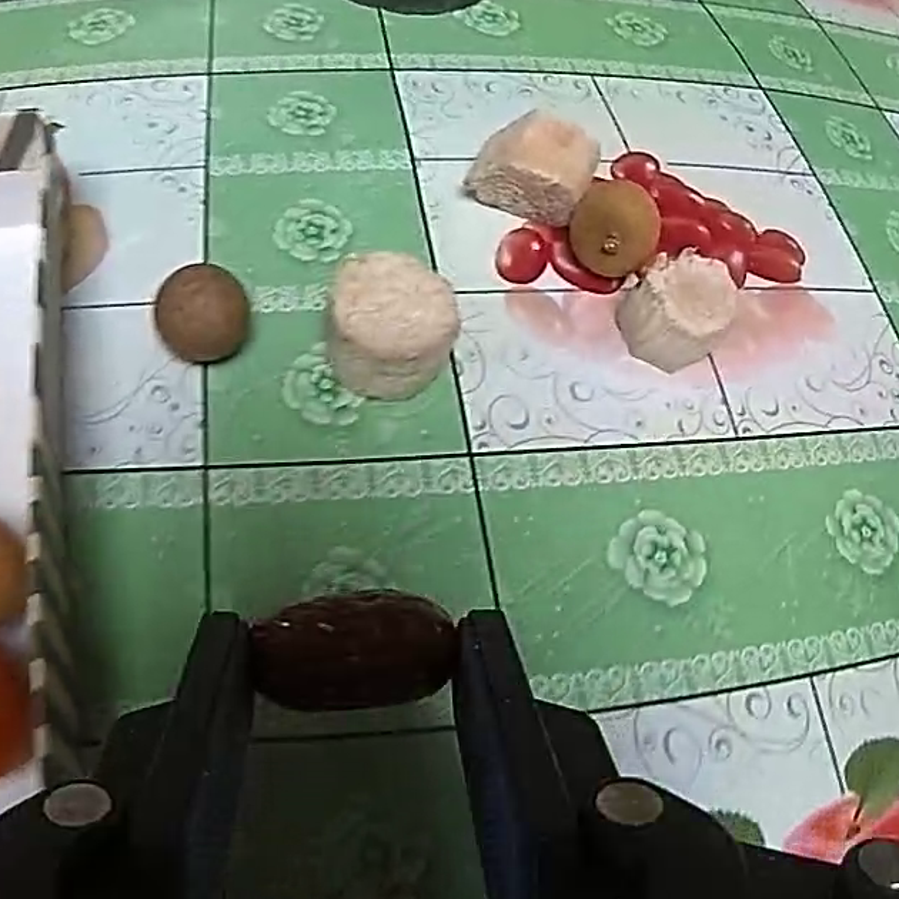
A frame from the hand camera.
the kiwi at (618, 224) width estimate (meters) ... 0.023
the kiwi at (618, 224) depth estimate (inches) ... 8.2
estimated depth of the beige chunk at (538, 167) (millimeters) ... 213
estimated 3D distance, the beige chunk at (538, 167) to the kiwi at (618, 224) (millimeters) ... 25
